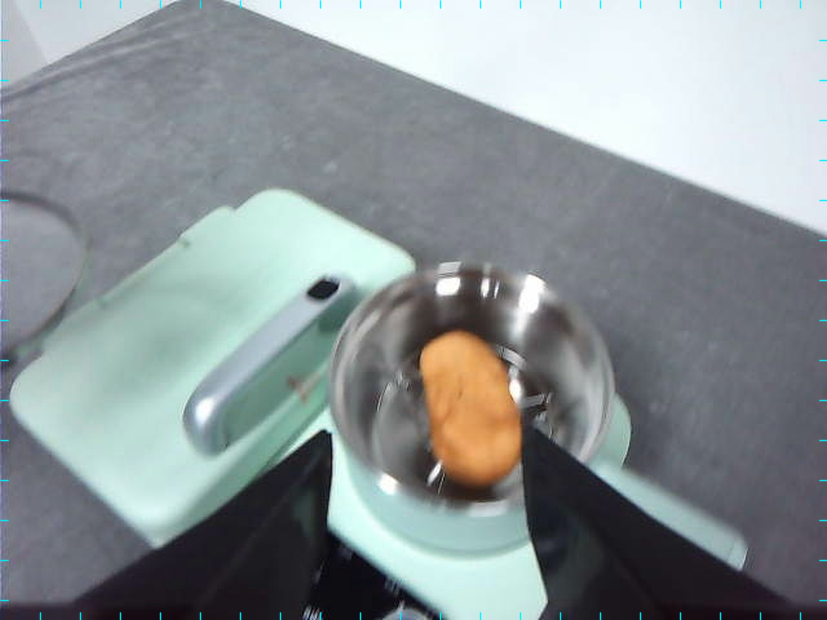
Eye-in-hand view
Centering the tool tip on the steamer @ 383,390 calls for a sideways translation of 2.5 cm to the left.
